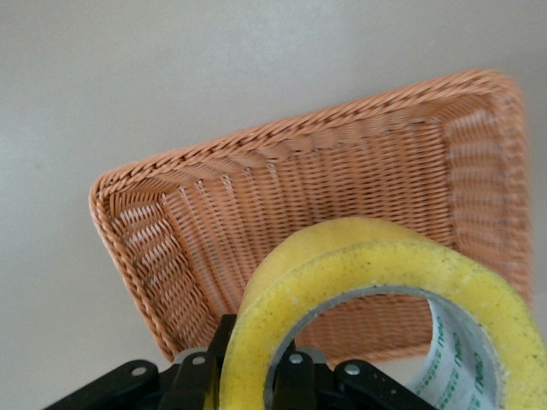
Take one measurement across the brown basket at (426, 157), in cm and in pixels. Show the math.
Physical size ~ 34.3 cm
Opposite edges: (109, 249), (525, 181)
Size in pixels = sqrt((525 - 109)**2 + (249 - 181)**2) = 422 px
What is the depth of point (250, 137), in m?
0.25
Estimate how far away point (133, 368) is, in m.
0.11
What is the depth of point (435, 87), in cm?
23.1
